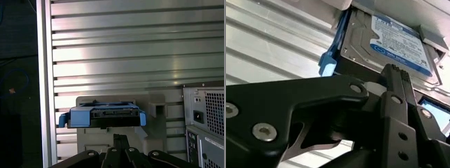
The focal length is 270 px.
Query: How far does the disk near (391, 44) lie from the point of view of this shot?
Result: I'd say 23.3 cm.
Query: I want to know how far the disk near (391, 44) is from the spot at (422, 37).
Result: Roughly 7.2 cm in a straight line.
Query: How far does the spot at (318, 89) lie from the point of view of this shot?
Result: Somewhere near 10.3 cm.
Query: How far does the spot at (421, 98) lie from the point of view of this shot?
Result: About 18.9 cm.
Query: Report the depth value at the spot at (240, 137).
Result: Roughly 7.2 cm.
Query: is the spot at (435, 119) nearer to camera compared to the spot at (402, 80)
Result: Yes.
Query: Where along the depth axis is the spot at (311, 0), counting from the camera?
Result: Around 31.5 cm.
